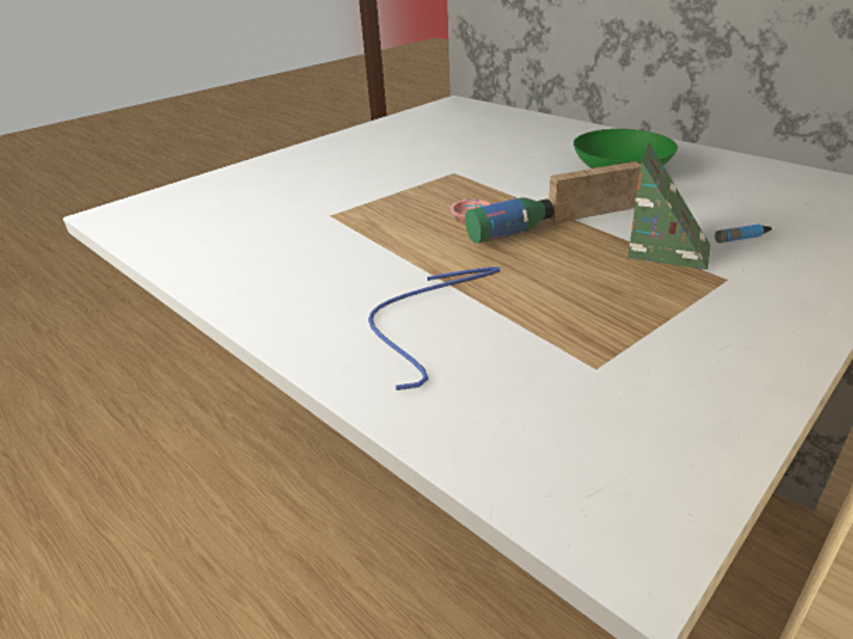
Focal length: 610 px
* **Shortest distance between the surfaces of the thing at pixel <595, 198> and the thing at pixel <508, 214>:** 0.3 in
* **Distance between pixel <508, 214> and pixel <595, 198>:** 6.2 in
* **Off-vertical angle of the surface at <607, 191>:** 0°
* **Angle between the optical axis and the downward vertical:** 56°
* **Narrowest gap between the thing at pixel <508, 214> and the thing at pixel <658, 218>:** 4.7 in
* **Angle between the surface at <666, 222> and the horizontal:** 90°
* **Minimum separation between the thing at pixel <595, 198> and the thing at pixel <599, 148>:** 2.4 in
